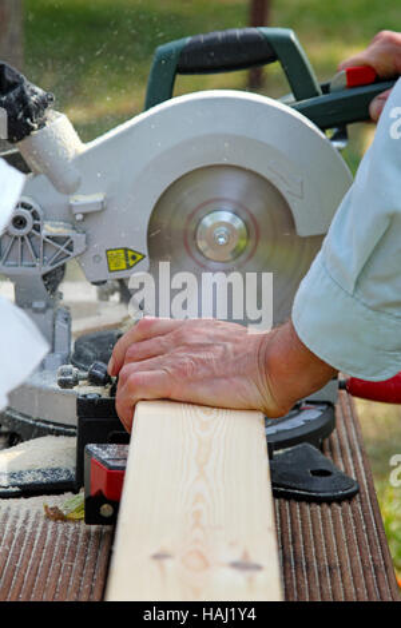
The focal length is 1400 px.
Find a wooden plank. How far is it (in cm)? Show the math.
Position in the image: (197, 508)
Endpoints: (194, 599), (197, 406)
Size in pixels = sqrt((197 - 194)^2 + (599 - 406)^2) = 193 px
Actual size ≈ 12.8 cm
Distance from the camera = focal length * actual size / size in pixels = 1400 * 12.8 / 193 = 92.8 cm
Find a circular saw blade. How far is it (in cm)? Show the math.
Position in the image: (230, 235)
Endpoints: (159, 199), (305, 273)
Size in pixels = sqrt((305 - 159)^2 + (273 - 199)^2) = 164 px
Actual size ≈ 15.6 cm
Distance from the camera = focal length * actual size / size in pixels = 1400 * 15.6 / 164 = 133.2 cm
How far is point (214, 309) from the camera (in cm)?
136.4
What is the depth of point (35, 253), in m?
1.324
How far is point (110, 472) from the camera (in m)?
1.107
